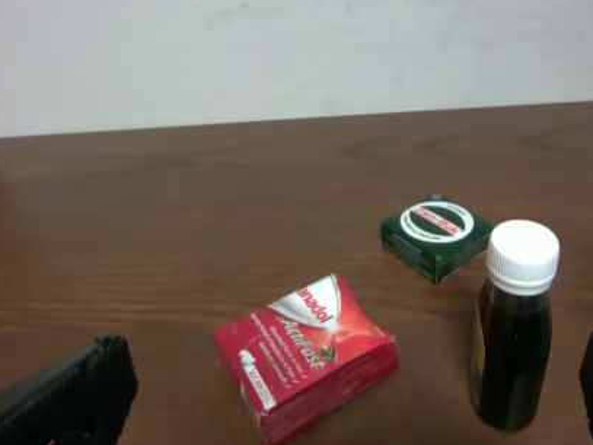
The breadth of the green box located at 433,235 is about 6.5 centimeters.
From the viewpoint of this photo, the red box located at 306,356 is 25.9 centimeters away.
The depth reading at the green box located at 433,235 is 35.6 centimeters.
